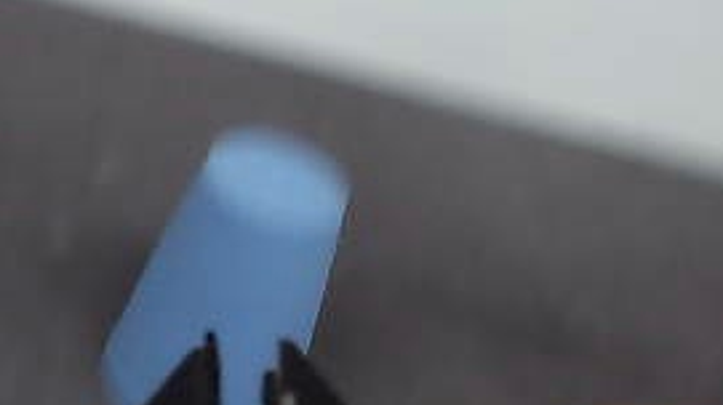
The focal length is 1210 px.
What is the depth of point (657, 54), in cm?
82.7
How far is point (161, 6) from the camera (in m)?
0.81
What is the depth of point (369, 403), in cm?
53.7
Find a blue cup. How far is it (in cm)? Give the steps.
Position in the image: (241, 259)
Edge pixels: (154, 251), (312, 322)
Span in the image = sqrt((312 - 154)^2 + (322 - 251)^2) = 173 px
True span: about 6.8 cm
Depth = focal length * true span / span in the image = 1210 * 6.8 / 173 = 47.6 cm
